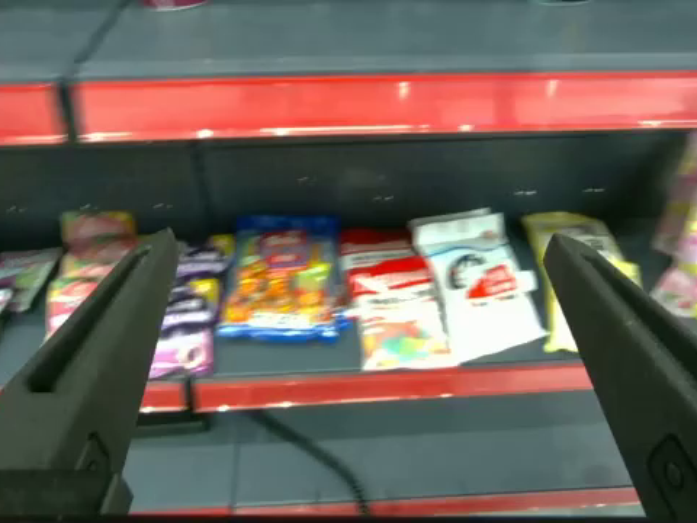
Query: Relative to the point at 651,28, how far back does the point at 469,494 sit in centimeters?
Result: 51.8 centimeters behind.
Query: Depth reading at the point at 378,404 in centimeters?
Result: Estimated at 101.1 centimeters.
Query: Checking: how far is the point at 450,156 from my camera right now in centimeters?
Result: The depth is 75.0 centimeters.
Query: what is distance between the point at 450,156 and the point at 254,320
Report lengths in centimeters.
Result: Around 39.1 centimeters, point to point.
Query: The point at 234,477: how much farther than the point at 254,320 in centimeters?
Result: The gap is 25.8 centimeters.
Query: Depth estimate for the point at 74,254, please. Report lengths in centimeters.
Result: The camera is 74.9 centimeters from the point at 74,254.
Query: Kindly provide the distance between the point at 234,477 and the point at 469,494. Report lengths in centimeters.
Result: It's about 45.4 centimeters.
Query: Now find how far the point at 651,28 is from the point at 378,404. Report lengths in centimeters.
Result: I'd say 80.9 centimeters.
